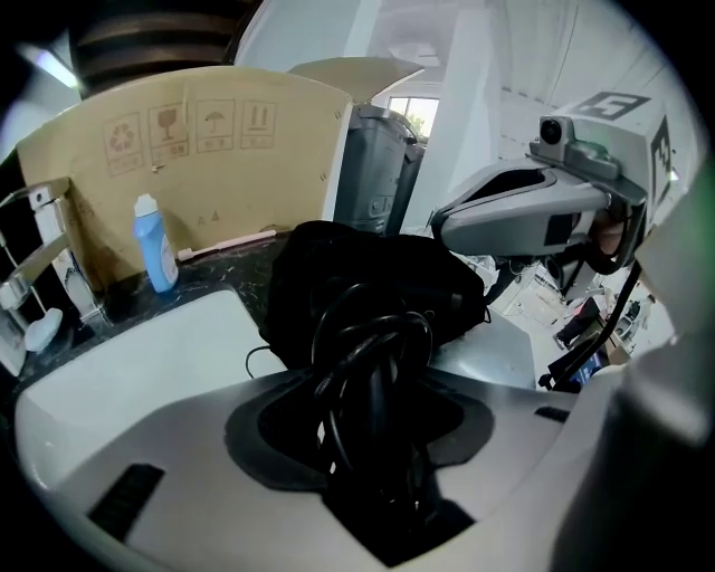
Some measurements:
Can you tell how far the point at x=402, y=159 is from the camera? Reply in plain English.
Close to 0.916 meters.
Can you tell how far the point at x=501, y=215 is from the camera? Reply in plain English.
Close to 0.065 meters.
Can you tell how far the point at x=380, y=201 is from the camera? Reply in plain English.
Close to 0.924 meters.
